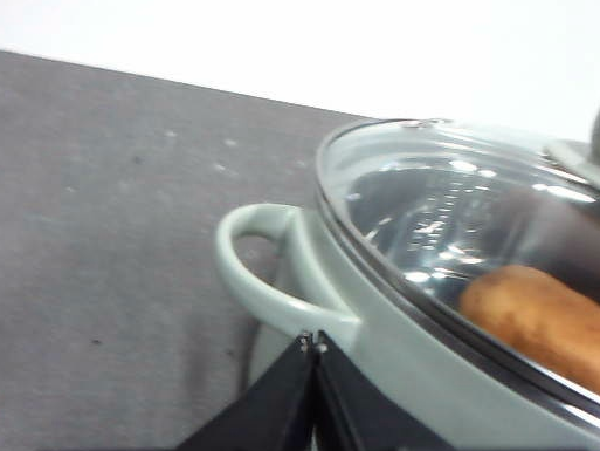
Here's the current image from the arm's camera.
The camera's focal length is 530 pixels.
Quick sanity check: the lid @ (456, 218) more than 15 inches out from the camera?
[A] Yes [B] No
[B] No

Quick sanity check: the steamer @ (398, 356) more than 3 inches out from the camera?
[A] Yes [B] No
[A] Yes

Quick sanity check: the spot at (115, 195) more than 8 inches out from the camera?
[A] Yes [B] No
[A] Yes

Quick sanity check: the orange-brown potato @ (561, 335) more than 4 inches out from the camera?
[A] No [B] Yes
[B] Yes

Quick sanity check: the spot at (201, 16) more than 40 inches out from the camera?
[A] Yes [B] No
[B] No

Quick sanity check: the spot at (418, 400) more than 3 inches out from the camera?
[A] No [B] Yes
[B] Yes

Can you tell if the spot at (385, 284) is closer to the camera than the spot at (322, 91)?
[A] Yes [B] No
[A] Yes

